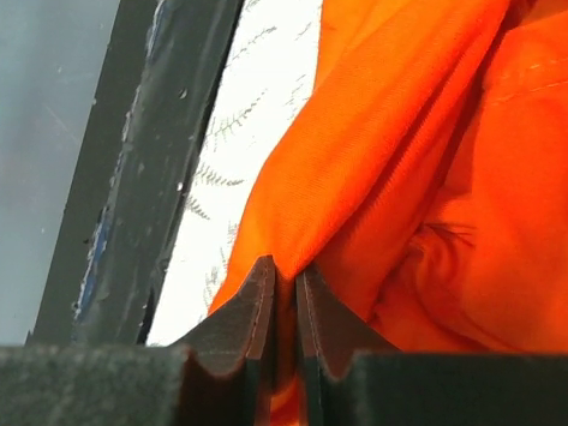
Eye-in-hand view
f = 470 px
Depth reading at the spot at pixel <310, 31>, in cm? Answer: approximately 20 cm
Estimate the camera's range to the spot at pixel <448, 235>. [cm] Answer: approximately 15 cm
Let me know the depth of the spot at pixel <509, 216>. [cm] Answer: approximately 13 cm
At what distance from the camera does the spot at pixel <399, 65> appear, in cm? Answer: approximately 13 cm
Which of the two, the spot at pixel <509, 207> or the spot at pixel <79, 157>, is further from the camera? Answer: the spot at pixel <79, 157>
